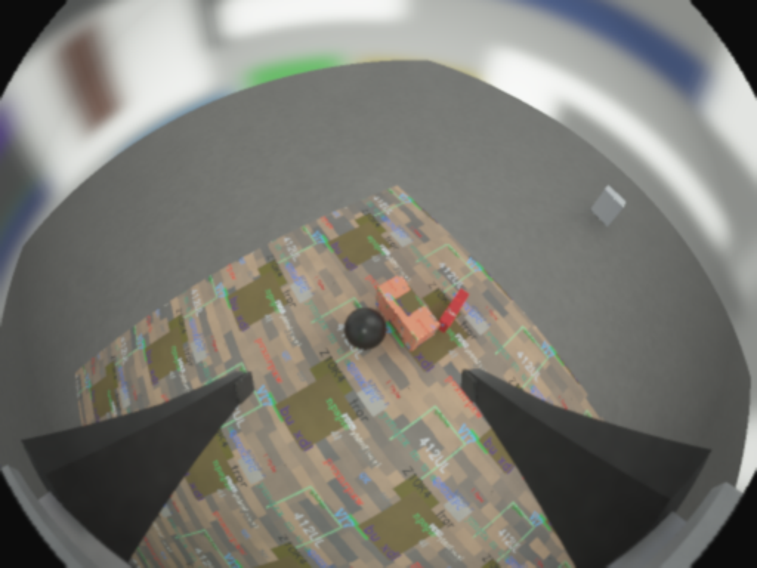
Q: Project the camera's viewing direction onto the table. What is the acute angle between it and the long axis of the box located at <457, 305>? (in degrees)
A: Roughly 33 degrees
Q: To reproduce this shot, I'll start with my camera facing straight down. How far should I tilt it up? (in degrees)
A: Roughly 30 degrees
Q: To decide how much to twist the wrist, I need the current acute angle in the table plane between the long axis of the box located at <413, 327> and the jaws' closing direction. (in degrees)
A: Roughly 58 degrees
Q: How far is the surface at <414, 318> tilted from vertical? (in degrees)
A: Roughly 89 degrees
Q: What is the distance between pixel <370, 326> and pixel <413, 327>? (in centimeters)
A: Roughly 5.3 cm
